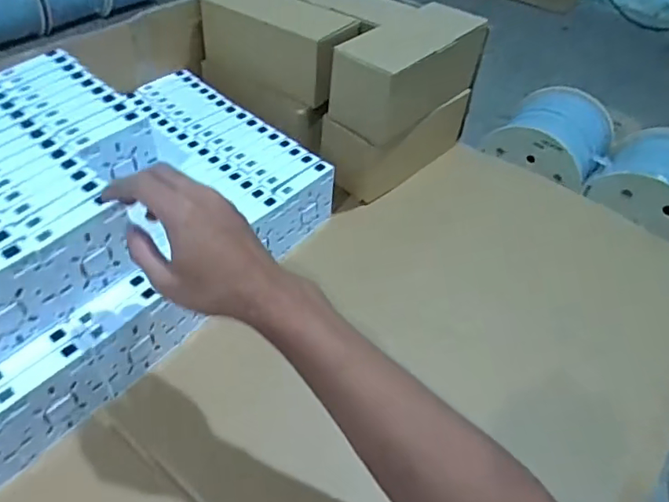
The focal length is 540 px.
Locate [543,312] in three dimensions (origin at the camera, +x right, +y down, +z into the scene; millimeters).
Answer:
(240, 71, 637)

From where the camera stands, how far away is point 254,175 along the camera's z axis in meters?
0.647

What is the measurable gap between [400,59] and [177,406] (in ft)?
1.522

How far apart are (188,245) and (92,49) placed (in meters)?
0.473

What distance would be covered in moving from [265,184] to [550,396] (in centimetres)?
40.4

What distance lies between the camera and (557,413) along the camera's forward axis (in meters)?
0.607

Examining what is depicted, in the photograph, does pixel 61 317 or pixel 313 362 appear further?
pixel 61 317

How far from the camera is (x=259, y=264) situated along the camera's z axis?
1.184 ft

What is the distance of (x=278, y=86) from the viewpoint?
755 mm

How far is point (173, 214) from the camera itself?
358mm

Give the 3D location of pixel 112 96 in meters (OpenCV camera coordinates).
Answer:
(-0.247, -0.172, 0.585)

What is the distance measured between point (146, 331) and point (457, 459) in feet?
1.050

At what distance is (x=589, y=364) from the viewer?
602mm

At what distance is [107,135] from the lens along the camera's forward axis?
1.777 ft

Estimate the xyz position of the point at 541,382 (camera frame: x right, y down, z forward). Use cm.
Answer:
(23.3, 14.8, 62.5)

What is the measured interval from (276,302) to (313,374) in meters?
0.055

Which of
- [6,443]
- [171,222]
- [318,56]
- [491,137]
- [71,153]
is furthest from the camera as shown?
[491,137]

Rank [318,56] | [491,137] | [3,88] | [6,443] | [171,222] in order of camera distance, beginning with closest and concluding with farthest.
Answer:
[171,222] < [6,443] < [3,88] < [318,56] < [491,137]

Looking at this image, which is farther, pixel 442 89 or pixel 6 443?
pixel 442 89

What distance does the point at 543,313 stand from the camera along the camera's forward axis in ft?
2.089

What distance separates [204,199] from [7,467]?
30.9cm

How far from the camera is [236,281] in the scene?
1.170 feet
